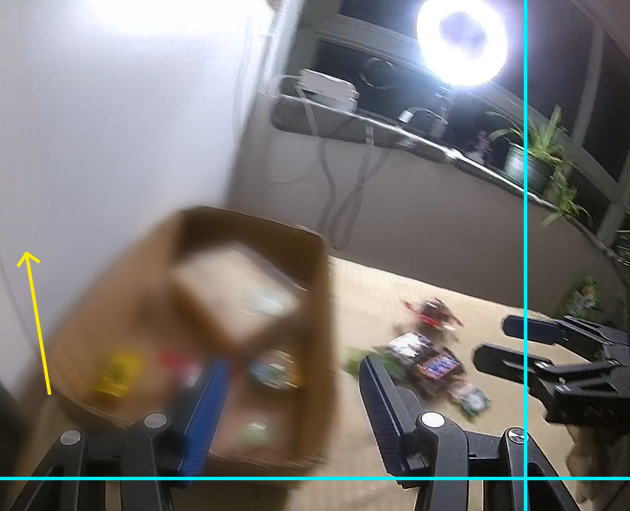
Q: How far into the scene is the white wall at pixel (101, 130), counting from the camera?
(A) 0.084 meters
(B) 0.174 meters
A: B
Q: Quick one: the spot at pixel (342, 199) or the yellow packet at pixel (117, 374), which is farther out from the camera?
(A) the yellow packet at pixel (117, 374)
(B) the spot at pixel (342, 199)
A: B
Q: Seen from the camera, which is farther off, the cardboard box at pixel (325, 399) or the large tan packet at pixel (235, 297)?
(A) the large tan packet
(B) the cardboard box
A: A
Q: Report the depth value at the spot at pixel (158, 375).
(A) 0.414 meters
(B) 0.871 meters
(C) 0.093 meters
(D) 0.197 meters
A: D
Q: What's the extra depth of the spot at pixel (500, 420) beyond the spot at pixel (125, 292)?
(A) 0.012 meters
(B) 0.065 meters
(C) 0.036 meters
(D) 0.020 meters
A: C
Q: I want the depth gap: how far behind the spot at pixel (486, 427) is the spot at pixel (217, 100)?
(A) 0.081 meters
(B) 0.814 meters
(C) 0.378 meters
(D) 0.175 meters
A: D
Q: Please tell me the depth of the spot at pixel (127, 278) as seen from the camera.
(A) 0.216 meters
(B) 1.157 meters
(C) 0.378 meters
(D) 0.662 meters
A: A
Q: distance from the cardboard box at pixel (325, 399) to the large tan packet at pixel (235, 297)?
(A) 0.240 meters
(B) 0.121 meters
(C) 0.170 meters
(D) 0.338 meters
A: B
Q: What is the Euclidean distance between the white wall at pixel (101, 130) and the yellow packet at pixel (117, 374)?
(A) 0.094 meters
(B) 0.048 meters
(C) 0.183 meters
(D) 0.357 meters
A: C
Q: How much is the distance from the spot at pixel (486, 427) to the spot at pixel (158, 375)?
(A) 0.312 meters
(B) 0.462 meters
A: A
